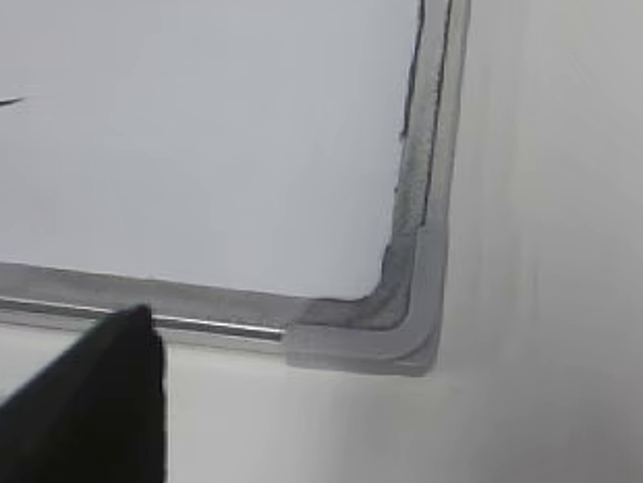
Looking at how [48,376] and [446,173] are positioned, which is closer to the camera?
[48,376]

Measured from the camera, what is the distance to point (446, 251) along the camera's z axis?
0.33 m

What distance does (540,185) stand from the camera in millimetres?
344

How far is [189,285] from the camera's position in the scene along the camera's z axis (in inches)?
13.10

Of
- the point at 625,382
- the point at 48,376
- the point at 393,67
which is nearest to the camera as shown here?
the point at 48,376

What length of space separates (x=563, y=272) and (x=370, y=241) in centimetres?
6.5

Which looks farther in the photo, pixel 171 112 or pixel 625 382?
pixel 171 112

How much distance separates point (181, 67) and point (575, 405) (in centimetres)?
18.0

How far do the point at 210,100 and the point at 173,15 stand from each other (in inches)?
1.58

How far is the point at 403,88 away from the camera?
356 millimetres

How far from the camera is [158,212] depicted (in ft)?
1.14

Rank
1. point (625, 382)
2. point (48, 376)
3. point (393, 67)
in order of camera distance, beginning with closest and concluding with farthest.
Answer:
point (48, 376), point (625, 382), point (393, 67)

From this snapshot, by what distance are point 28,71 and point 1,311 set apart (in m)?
0.09

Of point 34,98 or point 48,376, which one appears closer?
point 48,376

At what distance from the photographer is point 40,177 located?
1.165 ft

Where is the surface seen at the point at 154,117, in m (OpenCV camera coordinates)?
(-0.058, -0.044, 0.361)

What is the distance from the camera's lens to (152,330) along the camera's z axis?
118 millimetres

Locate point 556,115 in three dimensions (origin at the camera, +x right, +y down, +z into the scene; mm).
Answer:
(84, -45, 355)

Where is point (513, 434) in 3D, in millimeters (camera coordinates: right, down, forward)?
(59, 59, 312)

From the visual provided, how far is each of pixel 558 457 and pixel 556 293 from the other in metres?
0.05

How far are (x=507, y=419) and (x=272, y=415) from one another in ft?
0.24

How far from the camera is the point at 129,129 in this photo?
1.180 feet

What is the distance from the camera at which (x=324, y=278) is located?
33.1 cm
